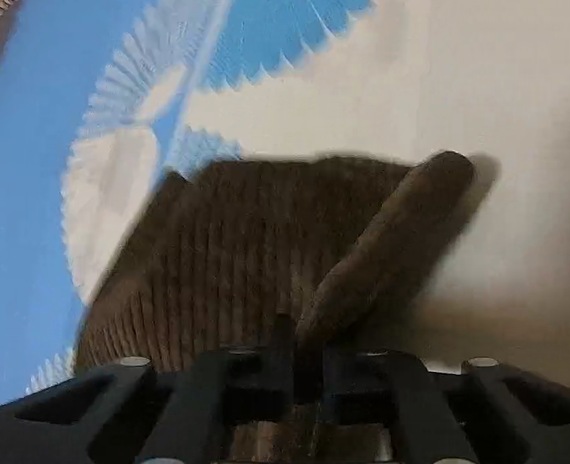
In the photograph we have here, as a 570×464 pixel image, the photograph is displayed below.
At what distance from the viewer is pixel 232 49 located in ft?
0.941

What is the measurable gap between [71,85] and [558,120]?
44.3 cm

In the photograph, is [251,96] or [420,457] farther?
[251,96]

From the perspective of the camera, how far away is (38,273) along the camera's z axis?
403 millimetres

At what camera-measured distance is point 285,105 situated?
245mm

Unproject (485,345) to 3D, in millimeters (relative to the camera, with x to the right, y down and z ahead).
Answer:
(67, 39, 155)

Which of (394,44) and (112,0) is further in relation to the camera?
(112,0)

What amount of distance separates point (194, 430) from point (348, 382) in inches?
1.38

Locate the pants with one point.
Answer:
(248, 245)

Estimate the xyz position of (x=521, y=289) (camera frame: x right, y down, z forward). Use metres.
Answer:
(0.079, 0.020, 0.152)

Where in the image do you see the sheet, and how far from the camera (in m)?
(513, 32), 0.172 m

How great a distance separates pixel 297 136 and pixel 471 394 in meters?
0.172

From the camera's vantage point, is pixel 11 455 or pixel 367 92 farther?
pixel 367 92

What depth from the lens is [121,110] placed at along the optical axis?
0.363 m

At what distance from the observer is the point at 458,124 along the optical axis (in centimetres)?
18.1

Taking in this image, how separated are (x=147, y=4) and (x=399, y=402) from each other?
0.405 m

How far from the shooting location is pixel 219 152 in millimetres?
270

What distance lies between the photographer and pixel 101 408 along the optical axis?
0.074 m

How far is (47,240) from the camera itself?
402 mm
